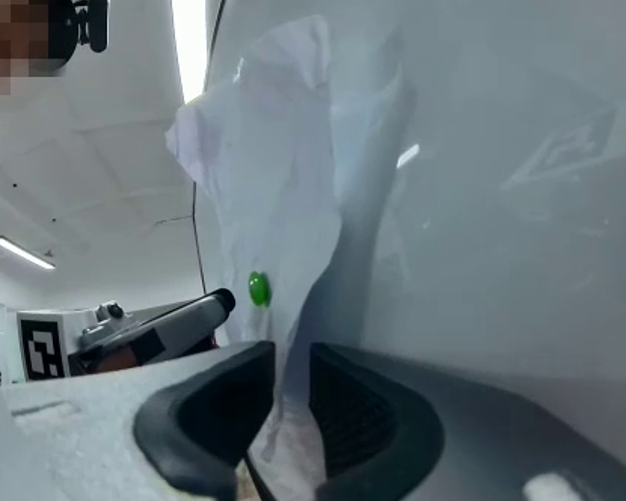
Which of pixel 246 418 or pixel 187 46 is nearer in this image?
pixel 246 418

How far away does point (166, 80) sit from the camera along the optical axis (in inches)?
73.51

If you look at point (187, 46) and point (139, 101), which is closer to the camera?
point (187, 46)

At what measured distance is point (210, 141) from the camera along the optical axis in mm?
177

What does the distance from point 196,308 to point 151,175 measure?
3.911 m

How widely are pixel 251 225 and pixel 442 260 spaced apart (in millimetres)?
147

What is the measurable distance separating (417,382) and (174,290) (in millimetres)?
4934

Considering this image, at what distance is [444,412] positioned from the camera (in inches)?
3.29

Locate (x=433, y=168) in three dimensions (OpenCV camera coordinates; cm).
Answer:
(3.8, -2.5, 6.5)

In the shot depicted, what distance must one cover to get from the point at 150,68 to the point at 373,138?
298.9cm

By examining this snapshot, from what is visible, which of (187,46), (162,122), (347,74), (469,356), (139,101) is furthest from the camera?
(162,122)

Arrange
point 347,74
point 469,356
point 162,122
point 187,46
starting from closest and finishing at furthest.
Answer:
point 469,356, point 347,74, point 187,46, point 162,122

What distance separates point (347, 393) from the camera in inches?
3.07

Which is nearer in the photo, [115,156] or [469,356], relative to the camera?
[469,356]

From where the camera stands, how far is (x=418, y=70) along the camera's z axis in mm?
59

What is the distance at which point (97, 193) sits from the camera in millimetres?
2734

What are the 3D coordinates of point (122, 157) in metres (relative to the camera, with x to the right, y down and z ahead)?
(-2.714, -1.295, 2.464)

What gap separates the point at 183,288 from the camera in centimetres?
416.8

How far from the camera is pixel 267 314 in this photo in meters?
0.182

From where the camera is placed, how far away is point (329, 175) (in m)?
0.108

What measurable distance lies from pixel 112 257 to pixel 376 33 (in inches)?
207.00

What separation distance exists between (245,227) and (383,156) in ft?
0.470

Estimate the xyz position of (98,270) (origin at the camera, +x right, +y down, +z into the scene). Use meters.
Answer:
(-4.138, 0.488, 3.371)
